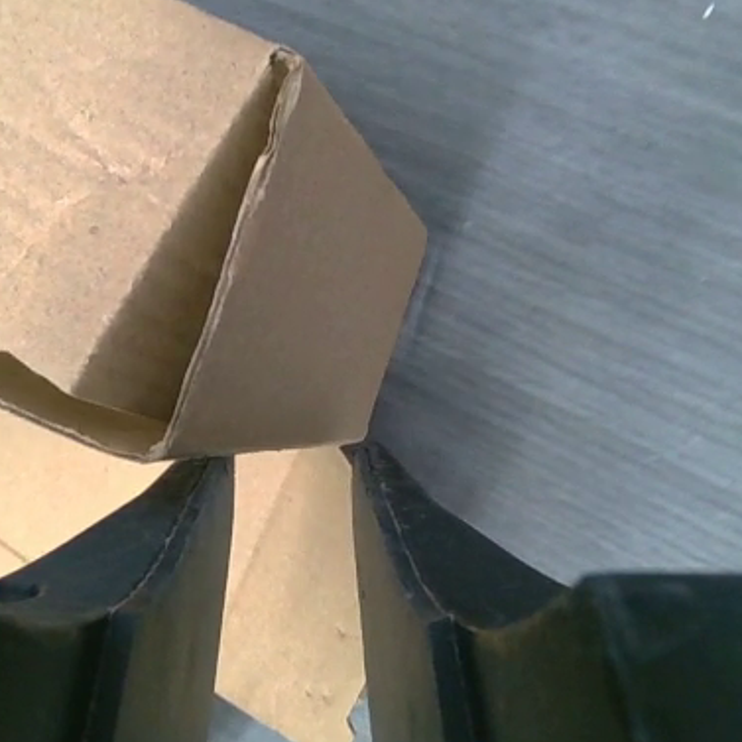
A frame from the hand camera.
Prompt: If I'm looking through this camera, how far away is the paper box near column 176, row 252, in cm? No need to be exact.
Response: around 10 cm

Prompt: The paper box near column 176, row 252 sits on which side of the fingers, left or right?
Response: left

